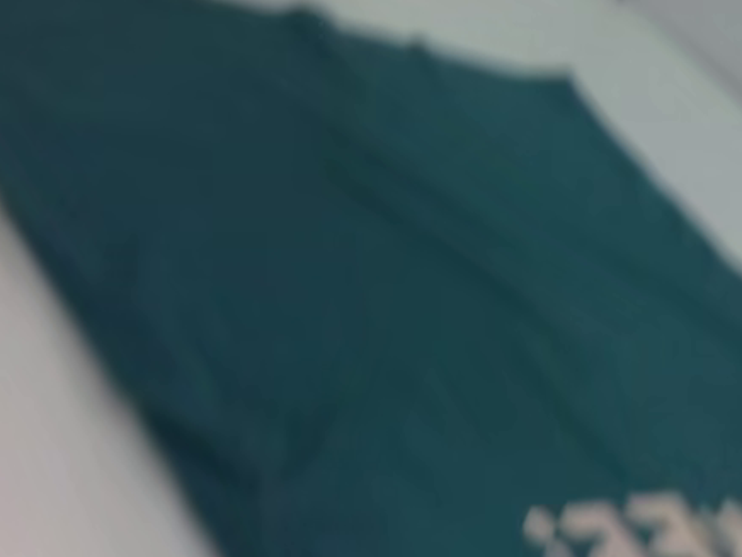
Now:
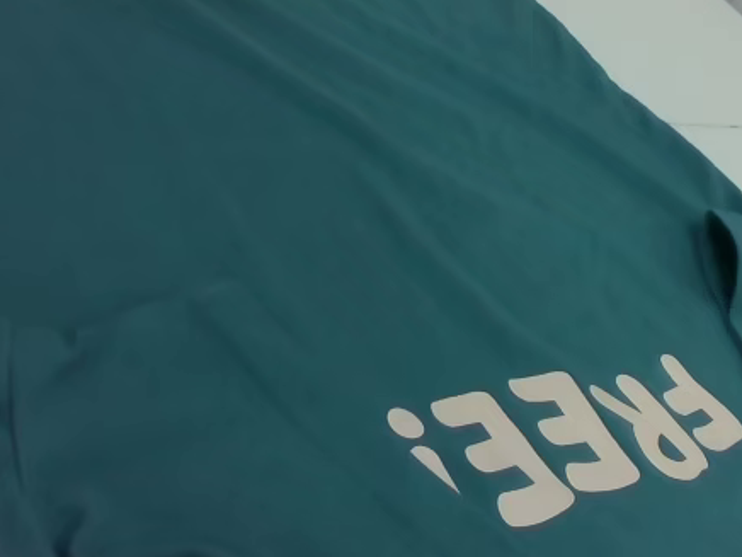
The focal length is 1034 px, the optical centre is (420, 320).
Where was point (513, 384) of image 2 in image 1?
[632, 496]
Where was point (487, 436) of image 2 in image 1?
[608, 539]
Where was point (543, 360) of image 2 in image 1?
[657, 481]
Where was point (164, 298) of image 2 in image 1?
[358, 411]
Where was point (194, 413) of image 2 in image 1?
[381, 499]
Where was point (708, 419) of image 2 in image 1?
out of view
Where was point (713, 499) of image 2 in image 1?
out of view
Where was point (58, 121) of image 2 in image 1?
[281, 271]
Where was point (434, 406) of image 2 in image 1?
[565, 515]
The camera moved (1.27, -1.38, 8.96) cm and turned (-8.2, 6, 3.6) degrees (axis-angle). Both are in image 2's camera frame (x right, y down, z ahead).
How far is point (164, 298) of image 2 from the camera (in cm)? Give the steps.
Same point in image 1: (358, 411)
Lens distortion: small
With the camera's turn undone = (358, 411) rotated by (8.2, -6, -3.6) degrees = (250, 270)
Disparity in x = 250 − 164 = 86 px
Pixels from centre = 250 − 420 = -170 px
Depth = (focal length × move right − pixels from centre × move ahead) / disparity = (1034 × 1.27 − (-170) × 8.96) / 86 = (1313.18 − (-1523.2)) / 86 = 2836.38 / 86 = 33.0 cm
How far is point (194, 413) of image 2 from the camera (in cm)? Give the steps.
Same point in image 1: (381, 499)
Lens distortion: small
With the camera's turn undone = (381, 499) rotated by (8.2, -6, -3.6) degrees = (280, 356)
Disparity in x = 280 − 194 = 86 px
Pixels from centre = 280 − 420 = -140 px
Depth = (focal length × move right − pixels from centre × move ahead) / disparity = (1034 × 1.27 − (-140) × 8.96) / 86 = (1313.18 − (-1254.4)) / 86 = 2567.58 / 86 = 29.9 cm
